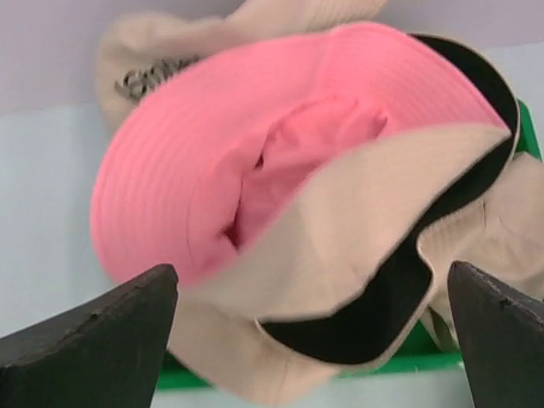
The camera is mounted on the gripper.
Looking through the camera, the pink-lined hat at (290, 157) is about 0.372 m away.
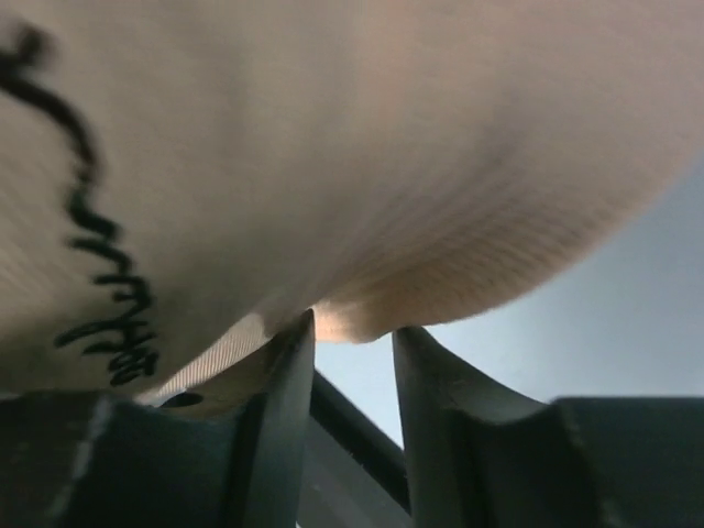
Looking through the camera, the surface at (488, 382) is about 0.083 m away.
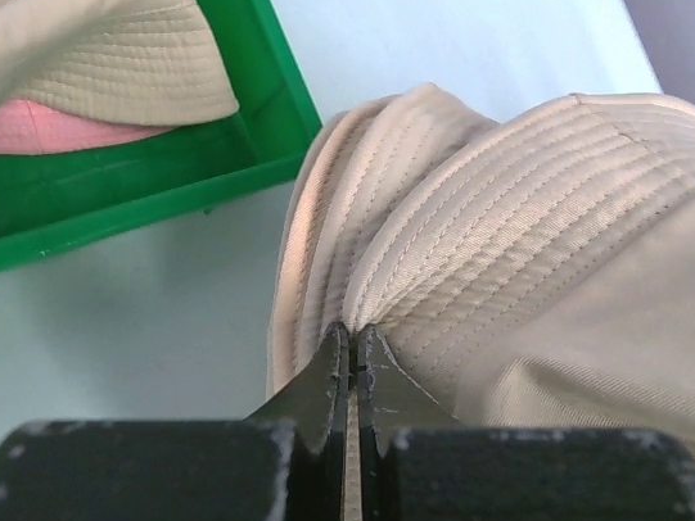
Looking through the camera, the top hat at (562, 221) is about 0.176 m away.
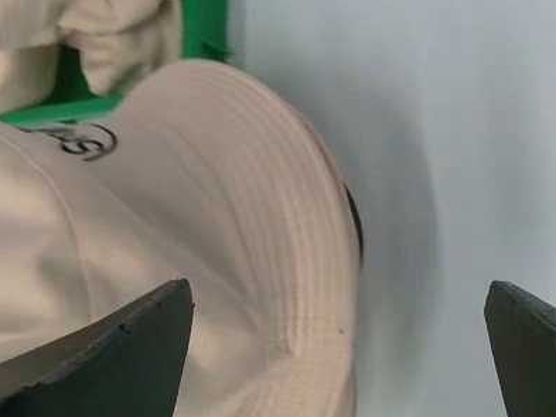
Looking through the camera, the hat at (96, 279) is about 0.210 m away.
